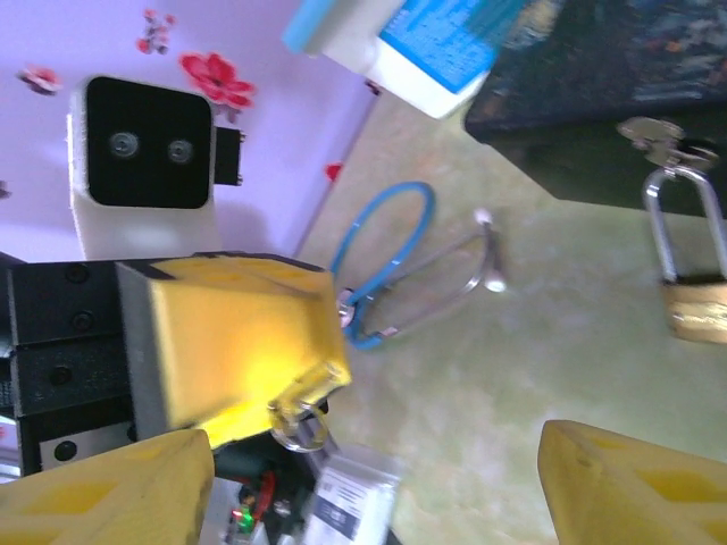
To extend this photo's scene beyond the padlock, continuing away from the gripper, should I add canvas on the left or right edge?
right
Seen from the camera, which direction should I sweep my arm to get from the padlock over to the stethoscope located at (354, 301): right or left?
left
